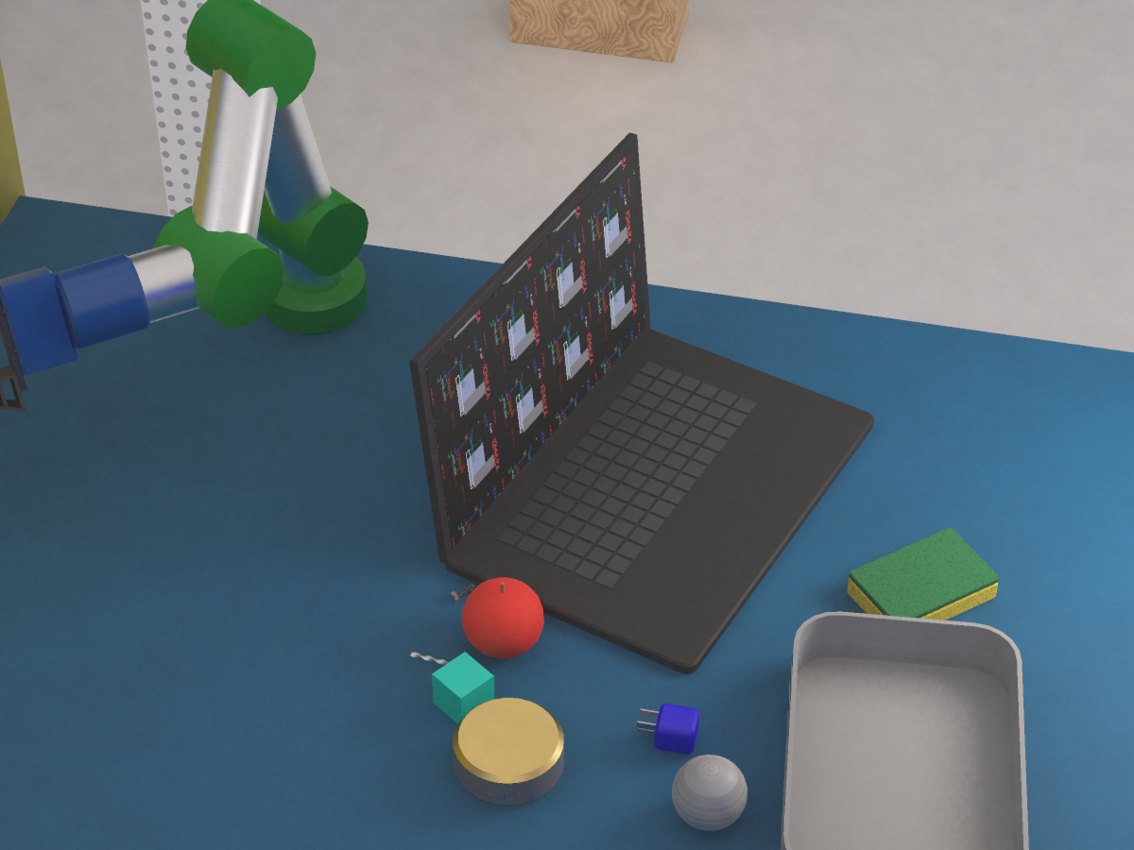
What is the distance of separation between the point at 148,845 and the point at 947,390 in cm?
83.5

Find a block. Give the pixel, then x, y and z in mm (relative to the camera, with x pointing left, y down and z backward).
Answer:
(461,686), at (82, 204, -1897)

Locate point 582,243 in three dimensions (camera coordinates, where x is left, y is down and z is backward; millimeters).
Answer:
(-13, -155, -2076)

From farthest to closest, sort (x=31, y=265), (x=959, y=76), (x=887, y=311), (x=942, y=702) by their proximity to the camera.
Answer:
1. (x=959, y=76)
2. (x=887, y=311)
3. (x=31, y=265)
4. (x=942, y=702)

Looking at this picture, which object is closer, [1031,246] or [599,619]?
[599,619]

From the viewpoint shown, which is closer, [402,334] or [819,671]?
[819,671]

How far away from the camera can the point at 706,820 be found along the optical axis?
5.927ft

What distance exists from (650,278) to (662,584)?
1371mm

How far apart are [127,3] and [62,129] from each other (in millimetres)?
340

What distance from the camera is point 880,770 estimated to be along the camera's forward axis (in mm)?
1878

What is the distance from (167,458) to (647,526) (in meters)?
0.428

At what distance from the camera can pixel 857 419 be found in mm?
2157

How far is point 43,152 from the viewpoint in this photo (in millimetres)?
3539

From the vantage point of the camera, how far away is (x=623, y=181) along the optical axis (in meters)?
2.111

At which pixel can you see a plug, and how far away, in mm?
(673, 727), 1875 mm

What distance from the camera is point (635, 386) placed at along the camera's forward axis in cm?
218.7

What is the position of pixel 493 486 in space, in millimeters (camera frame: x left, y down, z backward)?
(62, 52, -2059)

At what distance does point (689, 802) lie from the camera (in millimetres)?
1806

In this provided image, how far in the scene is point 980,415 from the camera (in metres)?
2.180
